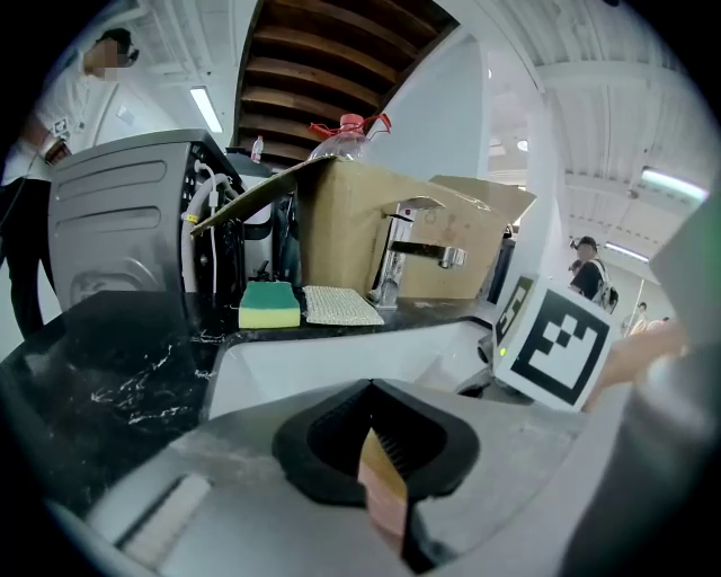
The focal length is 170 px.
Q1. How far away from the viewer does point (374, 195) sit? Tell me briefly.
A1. Approximately 0.255 m.

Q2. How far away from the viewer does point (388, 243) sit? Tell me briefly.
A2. Approximately 0.251 m.

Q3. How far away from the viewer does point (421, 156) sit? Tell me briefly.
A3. Approximately 0.938 m.

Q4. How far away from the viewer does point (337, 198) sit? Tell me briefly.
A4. Approximately 0.254 m.

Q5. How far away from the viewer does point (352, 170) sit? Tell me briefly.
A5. Approximately 0.229 m.

